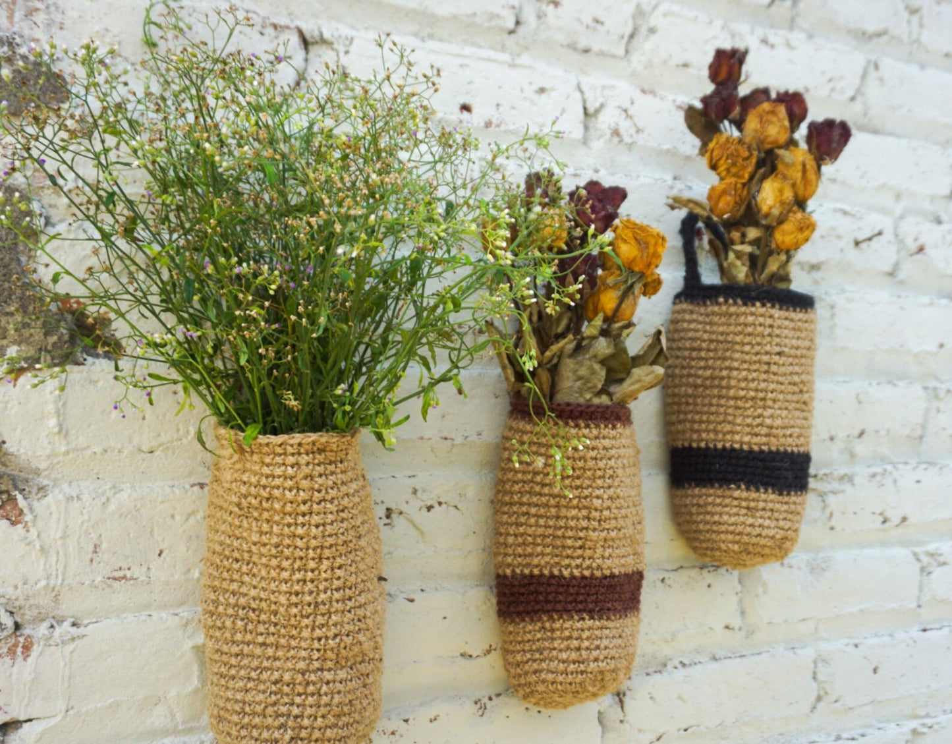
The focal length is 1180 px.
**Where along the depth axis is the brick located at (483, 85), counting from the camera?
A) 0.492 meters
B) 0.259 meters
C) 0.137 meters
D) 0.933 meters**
D

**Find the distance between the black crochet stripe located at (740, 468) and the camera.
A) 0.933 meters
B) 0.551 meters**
A

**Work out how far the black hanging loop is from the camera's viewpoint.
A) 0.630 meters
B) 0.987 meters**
B

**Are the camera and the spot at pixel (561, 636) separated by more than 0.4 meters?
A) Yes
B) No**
A

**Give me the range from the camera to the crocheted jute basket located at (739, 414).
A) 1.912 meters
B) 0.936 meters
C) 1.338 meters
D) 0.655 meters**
B

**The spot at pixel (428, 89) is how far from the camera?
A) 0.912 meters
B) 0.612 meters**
A

